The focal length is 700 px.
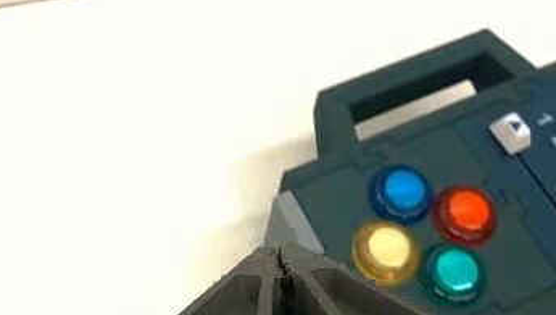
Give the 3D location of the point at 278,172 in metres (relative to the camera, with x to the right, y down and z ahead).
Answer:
(-0.001, 0.009, 0.456)

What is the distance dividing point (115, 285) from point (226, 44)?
0.190 metres

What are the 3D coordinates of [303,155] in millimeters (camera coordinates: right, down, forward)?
(16, -1, 463)

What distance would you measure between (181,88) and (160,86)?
0.014 m

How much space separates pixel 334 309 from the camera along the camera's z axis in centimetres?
10.3

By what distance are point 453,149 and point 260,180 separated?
0.430 ft

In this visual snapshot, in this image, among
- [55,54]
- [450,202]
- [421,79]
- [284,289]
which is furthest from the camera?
[55,54]

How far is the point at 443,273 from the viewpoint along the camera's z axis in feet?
1.090

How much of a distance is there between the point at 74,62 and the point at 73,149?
6.9 cm

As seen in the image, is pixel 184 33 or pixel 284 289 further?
pixel 184 33

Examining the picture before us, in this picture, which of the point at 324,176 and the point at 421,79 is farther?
the point at 421,79

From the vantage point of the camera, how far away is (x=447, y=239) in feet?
1.143

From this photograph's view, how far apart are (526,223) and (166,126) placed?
0.230 m

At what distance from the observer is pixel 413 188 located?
0.355 meters

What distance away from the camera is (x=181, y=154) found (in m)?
0.454

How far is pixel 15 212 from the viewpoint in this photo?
1.389 ft

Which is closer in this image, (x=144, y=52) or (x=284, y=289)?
(x=284, y=289)

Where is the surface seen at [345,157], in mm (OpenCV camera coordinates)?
(34, 0, 365)

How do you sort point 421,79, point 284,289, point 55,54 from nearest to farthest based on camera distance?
point 284,289 → point 421,79 → point 55,54

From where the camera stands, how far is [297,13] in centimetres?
51.8

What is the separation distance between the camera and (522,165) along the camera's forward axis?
0.375 metres

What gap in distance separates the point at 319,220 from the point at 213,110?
153mm

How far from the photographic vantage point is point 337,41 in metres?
0.510
